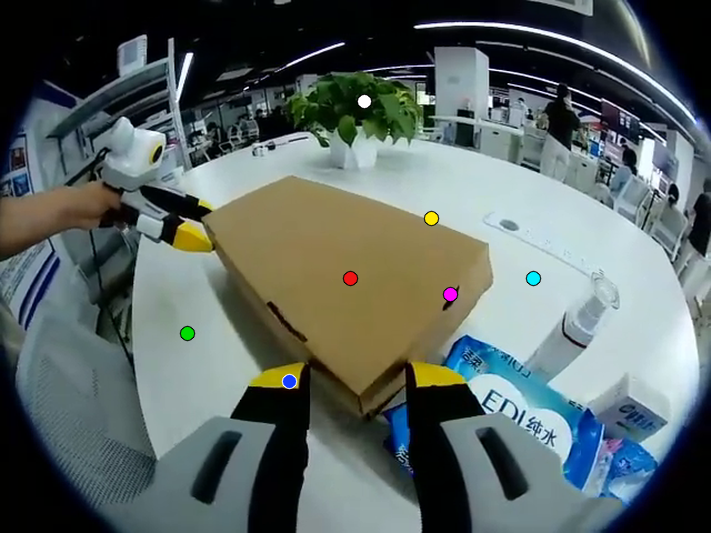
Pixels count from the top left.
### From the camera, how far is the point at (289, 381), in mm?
I'd say 89 mm.

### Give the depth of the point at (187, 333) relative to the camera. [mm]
The point at (187, 333) sits about 224 mm away.

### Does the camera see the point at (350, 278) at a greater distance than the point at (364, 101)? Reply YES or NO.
NO

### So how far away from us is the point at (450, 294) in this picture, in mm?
Maybe 130 mm.

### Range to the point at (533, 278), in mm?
I'd estimate 257 mm.

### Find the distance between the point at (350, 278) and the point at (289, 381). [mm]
I'd say 76 mm.

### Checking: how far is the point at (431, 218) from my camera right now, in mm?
388 mm or so.

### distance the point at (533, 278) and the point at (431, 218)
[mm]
Just about 201 mm.

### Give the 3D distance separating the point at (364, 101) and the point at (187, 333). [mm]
About 595 mm apart.

